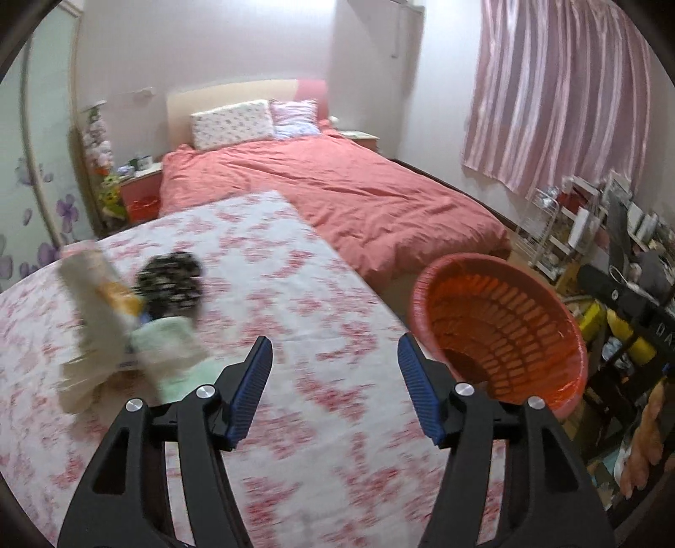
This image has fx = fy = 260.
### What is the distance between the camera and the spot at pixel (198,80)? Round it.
1.48 m

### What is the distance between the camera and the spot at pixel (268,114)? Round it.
1.84 m

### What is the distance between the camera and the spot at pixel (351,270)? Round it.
0.31 m

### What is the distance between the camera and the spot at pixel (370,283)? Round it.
0.73 m

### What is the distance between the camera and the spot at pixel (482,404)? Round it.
0.06 m

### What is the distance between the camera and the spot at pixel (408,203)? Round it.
1.05 m

